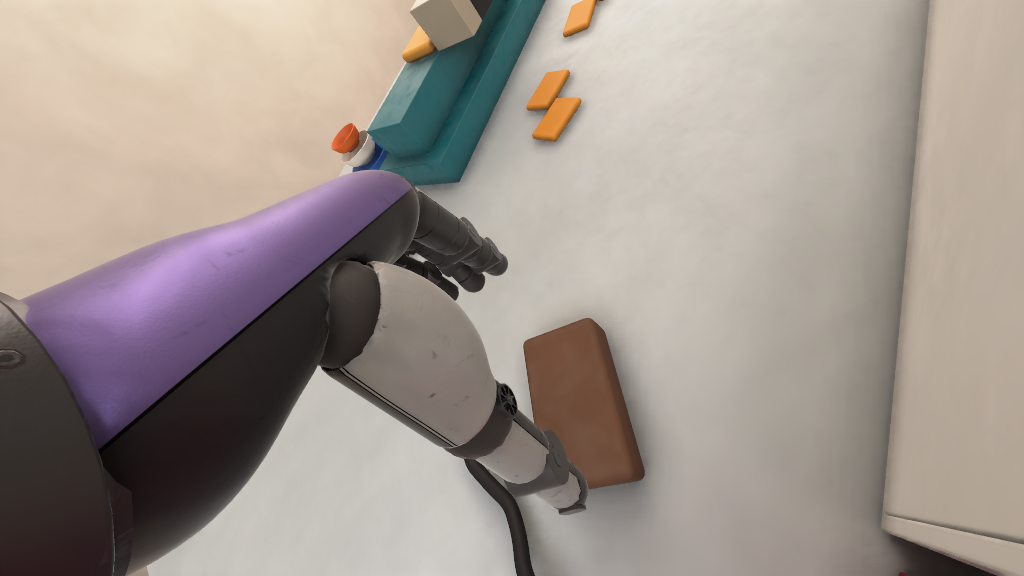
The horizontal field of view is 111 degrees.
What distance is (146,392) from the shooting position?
2.67 inches

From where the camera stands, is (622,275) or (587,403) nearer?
(587,403)

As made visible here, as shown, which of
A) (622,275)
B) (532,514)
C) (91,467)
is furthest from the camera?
(622,275)

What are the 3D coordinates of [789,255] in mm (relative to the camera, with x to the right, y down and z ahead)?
(274, -32, 355)

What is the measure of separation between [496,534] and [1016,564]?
0.38 m

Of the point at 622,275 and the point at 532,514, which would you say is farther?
the point at 622,275

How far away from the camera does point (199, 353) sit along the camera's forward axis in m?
0.07

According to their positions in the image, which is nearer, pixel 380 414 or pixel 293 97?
pixel 380 414

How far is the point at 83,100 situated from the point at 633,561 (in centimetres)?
246.9

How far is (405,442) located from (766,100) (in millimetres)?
653

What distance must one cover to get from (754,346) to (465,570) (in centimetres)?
38.3

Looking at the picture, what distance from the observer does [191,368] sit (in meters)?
0.07

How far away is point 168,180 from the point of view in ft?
5.68

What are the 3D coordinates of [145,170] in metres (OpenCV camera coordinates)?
(-1.705, -0.546, 1.669)

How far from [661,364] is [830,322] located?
146 mm

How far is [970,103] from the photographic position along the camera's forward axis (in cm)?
21.9

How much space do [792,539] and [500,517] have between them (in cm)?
26.7

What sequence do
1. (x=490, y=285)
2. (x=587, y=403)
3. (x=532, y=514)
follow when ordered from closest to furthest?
(x=587, y=403)
(x=532, y=514)
(x=490, y=285)

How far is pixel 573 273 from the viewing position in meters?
0.48

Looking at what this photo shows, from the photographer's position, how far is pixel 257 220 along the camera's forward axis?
110 mm

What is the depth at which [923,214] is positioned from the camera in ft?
0.91

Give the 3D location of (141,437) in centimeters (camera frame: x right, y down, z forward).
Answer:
(-6.9, 2.8, 6.7)

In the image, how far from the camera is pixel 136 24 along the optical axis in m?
1.59
